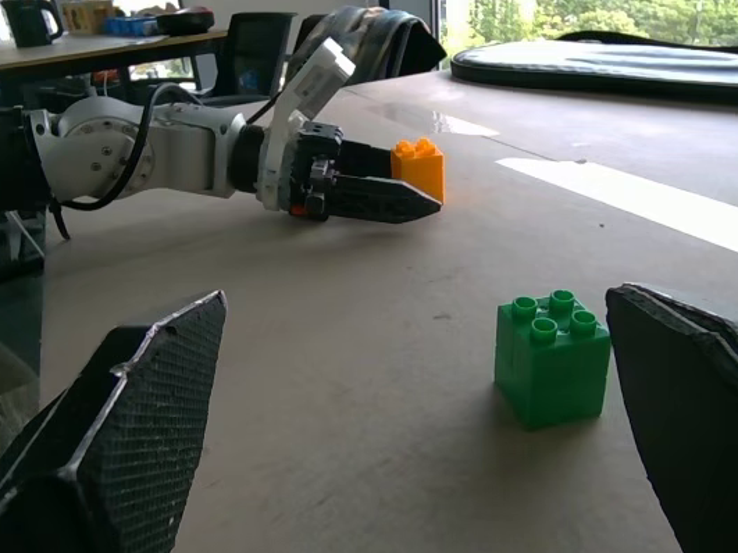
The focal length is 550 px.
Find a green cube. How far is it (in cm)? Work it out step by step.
Pixel: (553, 360)
Edge pixels: (552, 292), (552, 425)
Size in the image = 425 − 292 = 133 px
Actual size ≈ 5.0 cm
Distance = focal length × actual size / size in the image = 550 × 5.0 / 133 = 20.7 cm
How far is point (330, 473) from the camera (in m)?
0.19
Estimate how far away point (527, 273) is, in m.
0.30
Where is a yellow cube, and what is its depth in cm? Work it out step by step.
Pixel: (419, 170)
Edge pixels: (391, 170), (444, 170)
Size in the image = 444 − 391 = 53 px
Actual size ≈ 3.6 cm
Distance = focal length × actual size / size in the image = 550 × 3.6 / 53 = 37.4 cm
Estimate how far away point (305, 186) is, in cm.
36.3
